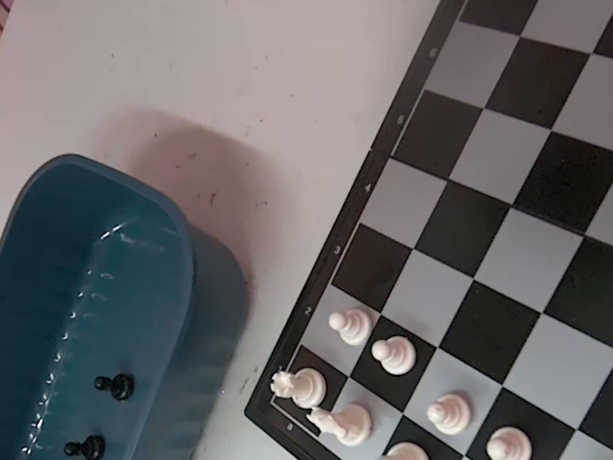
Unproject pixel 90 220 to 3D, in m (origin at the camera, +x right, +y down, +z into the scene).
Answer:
(-0.143, -0.003, 0.407)

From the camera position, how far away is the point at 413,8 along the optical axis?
1.131ft

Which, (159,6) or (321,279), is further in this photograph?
(159,6)

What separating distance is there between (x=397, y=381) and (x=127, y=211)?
216 mm

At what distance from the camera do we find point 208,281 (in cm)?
30.9

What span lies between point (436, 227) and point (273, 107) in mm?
136

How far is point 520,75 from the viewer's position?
28.8cm

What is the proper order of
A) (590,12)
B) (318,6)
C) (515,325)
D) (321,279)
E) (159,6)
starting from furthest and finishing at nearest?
(159,6)
(318,6)
(321,279)
(590,12)
(515,325)

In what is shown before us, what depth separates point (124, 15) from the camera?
476 mm

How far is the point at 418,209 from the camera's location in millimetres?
296

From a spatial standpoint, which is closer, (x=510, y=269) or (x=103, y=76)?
(x=510, y=269)

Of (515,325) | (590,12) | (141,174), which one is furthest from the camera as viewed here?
(141,174)

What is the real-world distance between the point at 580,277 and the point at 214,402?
20.3 cm

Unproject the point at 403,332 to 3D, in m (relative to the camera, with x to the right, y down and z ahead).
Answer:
(0.043, 0.046, 0.282)

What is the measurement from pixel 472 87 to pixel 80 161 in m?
0.211

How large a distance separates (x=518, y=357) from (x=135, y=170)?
11.17 inches

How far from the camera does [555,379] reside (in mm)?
244

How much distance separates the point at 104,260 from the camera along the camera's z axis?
16.48 inches

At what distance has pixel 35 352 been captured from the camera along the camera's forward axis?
1.346ft

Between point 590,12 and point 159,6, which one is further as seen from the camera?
point 159,6

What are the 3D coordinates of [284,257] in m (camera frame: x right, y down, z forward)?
(-0.013, 0.016, 0.347)

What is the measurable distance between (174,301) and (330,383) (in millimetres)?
128

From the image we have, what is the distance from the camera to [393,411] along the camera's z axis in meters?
0.274
